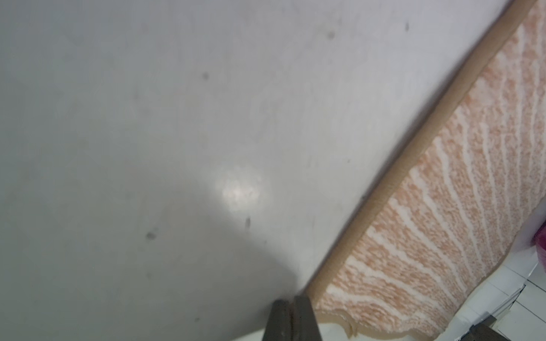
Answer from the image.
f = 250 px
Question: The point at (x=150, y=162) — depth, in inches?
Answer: 2.0 in

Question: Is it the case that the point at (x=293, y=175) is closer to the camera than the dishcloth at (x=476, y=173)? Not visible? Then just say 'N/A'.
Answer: yep

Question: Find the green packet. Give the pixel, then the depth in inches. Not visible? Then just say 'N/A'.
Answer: N/A

